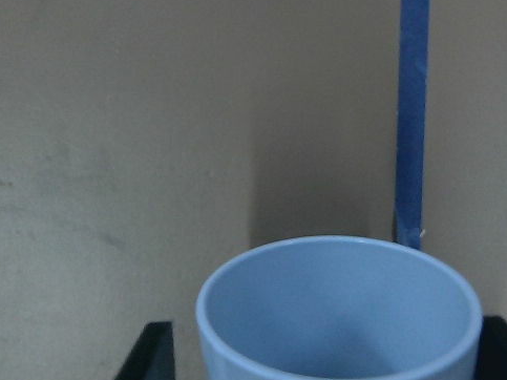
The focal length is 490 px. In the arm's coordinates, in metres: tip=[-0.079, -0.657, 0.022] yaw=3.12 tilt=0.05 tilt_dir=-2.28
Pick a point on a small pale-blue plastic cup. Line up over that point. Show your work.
Small pale-blue plastic cup: pixel (309, 319)
Going straight down, the gripper lands at: (317, 316)
Gap right in the image ≈ -0.003 m
Gap up in the image ≈ -0.001 m
Image right, in the arm's axes = (cos(yaw), sin(yaw)) = (cos(3.12), sin(3.12)) = (-1.000, 0.022)
Image up, in the arm's axes = (-sin(yaw), cos(yaw)) = (-0.022, -1.000)
Move = gap right × image right + gap up × image up = -0.003 × (-1.000, 0.022) + (-0.001) × (-0.022, -1.000) = (0.003, 0.001) m
Goal = tip + move = (-0.079, -0.657) + (0.003, 0.001) = (-0.076, -0.656) m
Length of the move = √(0.003² + 0.001²) = 0.003 m
Lined up already (within 0.02 m)? 0.003 < 0.02, so yes
